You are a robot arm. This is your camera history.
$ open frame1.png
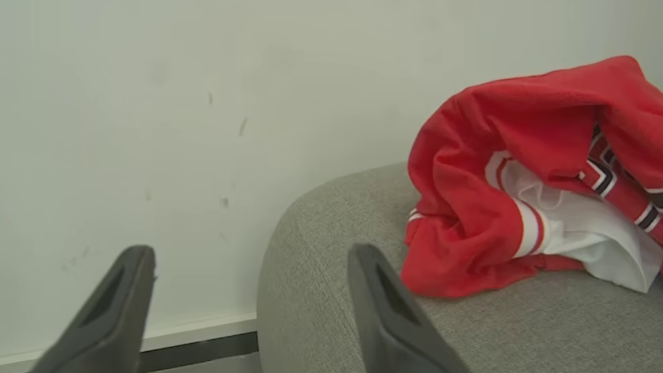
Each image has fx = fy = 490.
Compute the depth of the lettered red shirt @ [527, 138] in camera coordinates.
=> About 0.269 metres.
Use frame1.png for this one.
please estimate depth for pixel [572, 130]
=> About 0.259 metres.
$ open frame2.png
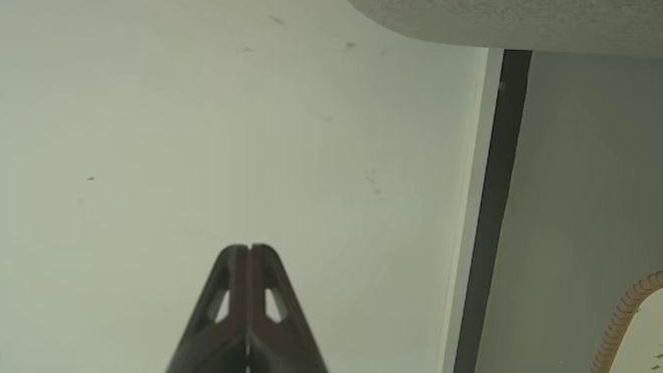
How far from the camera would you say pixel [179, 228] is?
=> About 0.636 metres.
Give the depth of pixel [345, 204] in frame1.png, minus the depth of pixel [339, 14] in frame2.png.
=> -0.203 metres.
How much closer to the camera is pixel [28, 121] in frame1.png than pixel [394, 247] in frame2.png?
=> 0.249 metres.
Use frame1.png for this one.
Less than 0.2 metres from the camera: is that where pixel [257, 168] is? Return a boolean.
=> False
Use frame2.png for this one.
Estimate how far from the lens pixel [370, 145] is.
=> About 0.661 metres.
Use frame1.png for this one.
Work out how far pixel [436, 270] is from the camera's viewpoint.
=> About 0.277 metres.
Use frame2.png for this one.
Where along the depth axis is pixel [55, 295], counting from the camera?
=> About 0.624 metres.
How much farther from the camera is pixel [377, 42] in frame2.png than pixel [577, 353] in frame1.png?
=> 0.382 metres.
